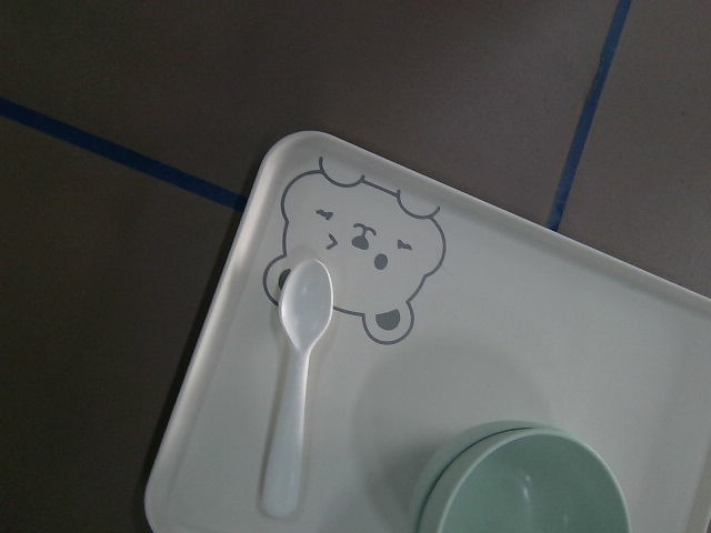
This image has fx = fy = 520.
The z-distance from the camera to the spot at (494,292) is 35.4 cm.
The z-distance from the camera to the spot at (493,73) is 35.6 cm.
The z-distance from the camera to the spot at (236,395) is 32.1 cm.
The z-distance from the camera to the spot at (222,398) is 31.9 cm.
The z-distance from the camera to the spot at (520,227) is 35.4 cm.
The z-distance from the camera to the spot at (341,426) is 33.3 cm.
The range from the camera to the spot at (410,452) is 34.2 cm.
